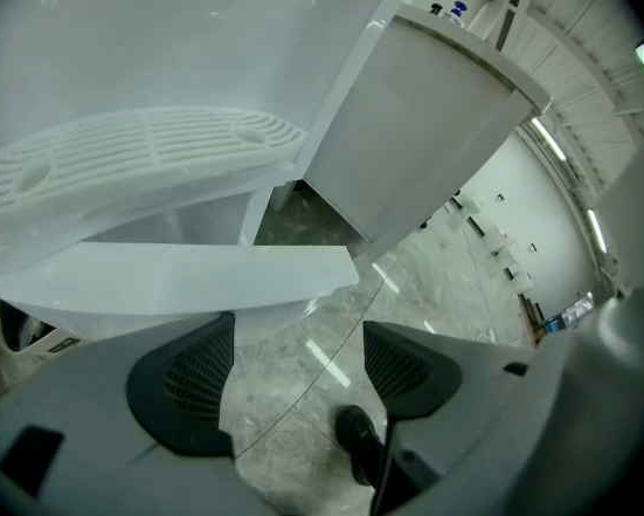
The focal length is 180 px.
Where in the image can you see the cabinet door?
(175, 280)

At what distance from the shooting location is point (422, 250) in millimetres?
1232

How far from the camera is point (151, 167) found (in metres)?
0.04

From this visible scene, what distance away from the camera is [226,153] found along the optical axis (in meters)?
0.07

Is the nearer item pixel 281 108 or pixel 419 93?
pixel 281 108

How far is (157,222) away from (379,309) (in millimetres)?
774

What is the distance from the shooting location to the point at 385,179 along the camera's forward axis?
442 mm

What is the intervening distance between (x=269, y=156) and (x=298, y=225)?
644 millimetres

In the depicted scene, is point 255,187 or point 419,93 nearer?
point 255,187

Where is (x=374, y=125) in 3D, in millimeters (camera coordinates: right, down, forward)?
(145, -339, 382)

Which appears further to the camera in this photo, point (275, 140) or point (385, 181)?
point (385, 181)

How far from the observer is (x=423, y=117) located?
0.31m

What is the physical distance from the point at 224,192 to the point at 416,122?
0.46 meters

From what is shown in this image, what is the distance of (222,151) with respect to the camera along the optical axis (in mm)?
68

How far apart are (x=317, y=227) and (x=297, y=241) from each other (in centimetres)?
14.6

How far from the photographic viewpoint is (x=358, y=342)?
57.8cm

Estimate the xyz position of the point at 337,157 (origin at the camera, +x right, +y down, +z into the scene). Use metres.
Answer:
(0.051, -0.303, 0.484)

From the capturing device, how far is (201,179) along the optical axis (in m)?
0.07
